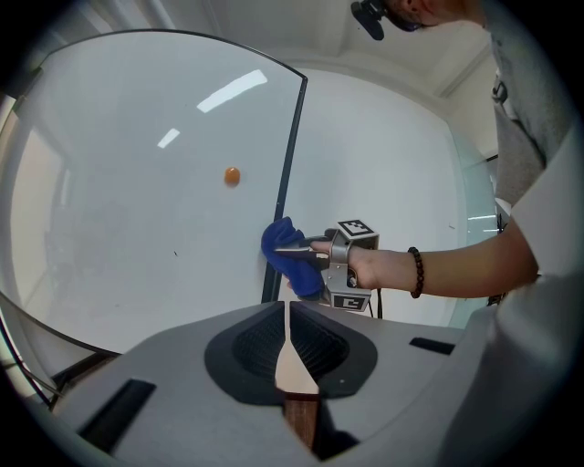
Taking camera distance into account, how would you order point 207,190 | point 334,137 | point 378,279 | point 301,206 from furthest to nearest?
point 334,137, point 301,206, point 207,190, point 378,279

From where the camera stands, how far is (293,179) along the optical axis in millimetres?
536

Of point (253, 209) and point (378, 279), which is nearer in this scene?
point (378, 279)

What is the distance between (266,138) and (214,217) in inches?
8.61

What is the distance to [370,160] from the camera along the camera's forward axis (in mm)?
654

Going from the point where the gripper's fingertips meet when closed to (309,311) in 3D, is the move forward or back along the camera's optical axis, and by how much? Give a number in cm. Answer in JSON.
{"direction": "back", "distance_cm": 2.4}

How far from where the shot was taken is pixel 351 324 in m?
0.067

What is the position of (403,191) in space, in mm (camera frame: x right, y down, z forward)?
(677, -259, 685)

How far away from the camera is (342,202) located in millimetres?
603

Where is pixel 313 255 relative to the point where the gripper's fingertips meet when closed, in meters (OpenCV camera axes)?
(0.030, -0.015, 0.136)

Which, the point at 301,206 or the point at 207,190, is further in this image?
the point at 301,206

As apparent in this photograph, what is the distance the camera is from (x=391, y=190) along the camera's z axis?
0.668m

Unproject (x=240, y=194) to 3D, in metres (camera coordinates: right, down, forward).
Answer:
(-0.107, -0.082, 0.268)

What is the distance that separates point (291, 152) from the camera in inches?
12.73

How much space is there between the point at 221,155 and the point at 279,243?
0.215m

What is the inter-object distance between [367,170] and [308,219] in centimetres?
44.8

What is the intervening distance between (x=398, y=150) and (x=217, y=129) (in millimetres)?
1045

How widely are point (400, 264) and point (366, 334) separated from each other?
179 millimetres

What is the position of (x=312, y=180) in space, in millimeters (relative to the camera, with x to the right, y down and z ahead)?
(86, -233, 562)

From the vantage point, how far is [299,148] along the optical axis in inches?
22.09

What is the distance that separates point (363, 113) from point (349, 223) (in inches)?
38.82

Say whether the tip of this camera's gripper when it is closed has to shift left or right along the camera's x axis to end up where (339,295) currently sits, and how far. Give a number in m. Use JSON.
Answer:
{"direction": "right", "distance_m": 0.061}

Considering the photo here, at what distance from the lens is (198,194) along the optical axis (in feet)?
0.726

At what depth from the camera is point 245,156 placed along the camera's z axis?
26.3 cm

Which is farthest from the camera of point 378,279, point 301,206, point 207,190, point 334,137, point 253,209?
point 334,137

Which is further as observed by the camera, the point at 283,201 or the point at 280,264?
the point at 283,201

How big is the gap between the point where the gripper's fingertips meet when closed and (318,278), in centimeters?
13.3
